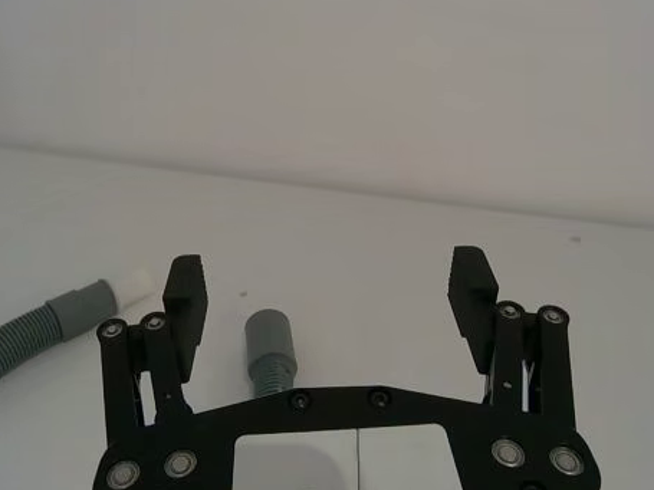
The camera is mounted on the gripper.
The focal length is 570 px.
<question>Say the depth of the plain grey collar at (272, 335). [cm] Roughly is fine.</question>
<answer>32 cm.</answer>
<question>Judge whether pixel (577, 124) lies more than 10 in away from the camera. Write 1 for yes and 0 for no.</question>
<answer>1</answer>
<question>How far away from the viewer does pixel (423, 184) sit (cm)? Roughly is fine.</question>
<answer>50 cm.</answer>
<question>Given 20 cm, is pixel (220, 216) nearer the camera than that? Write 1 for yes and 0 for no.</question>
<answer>0</answer>
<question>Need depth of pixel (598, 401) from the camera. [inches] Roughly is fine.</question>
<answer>14 in.</answer>
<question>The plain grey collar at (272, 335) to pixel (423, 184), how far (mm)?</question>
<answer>239 mm.</answer>
